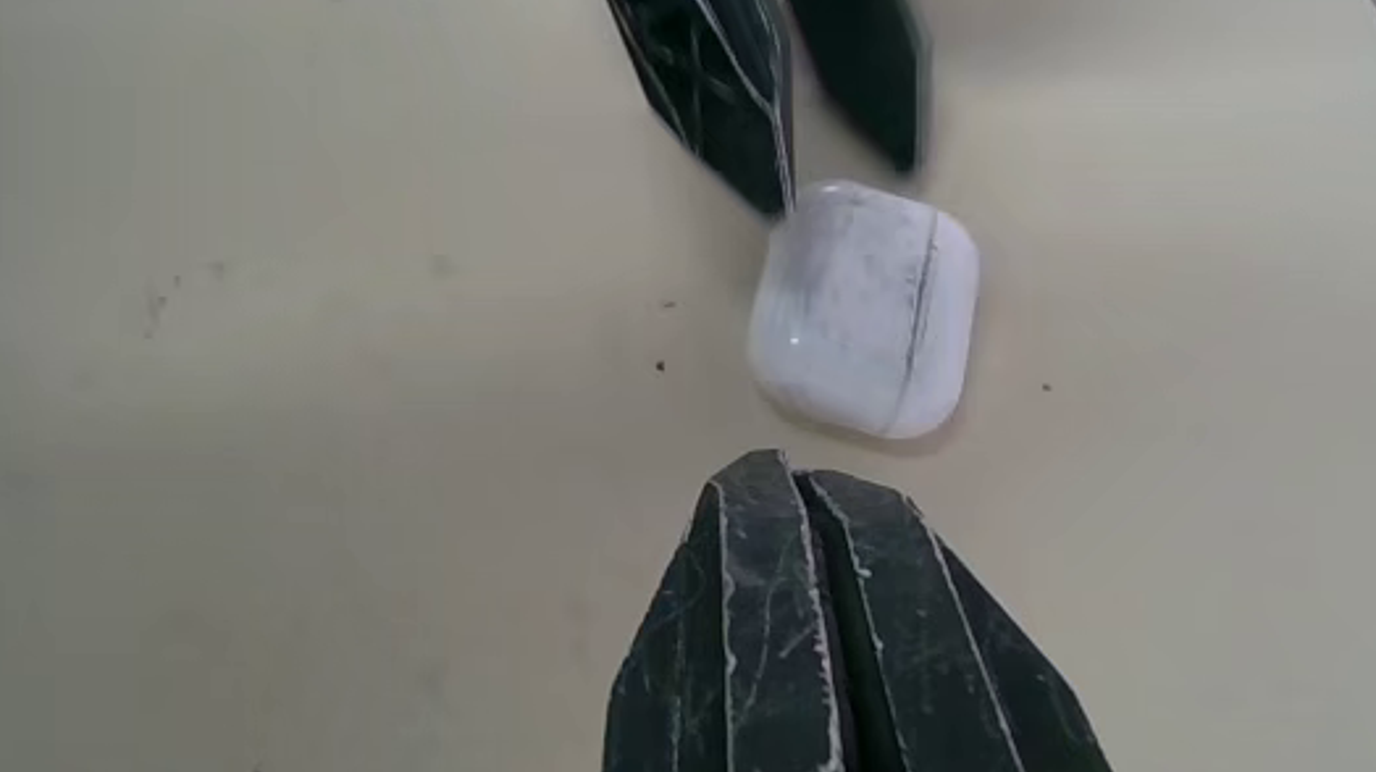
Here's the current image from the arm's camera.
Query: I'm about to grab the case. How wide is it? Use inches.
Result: 1.8 inches
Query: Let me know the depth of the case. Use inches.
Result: 8.3 inches
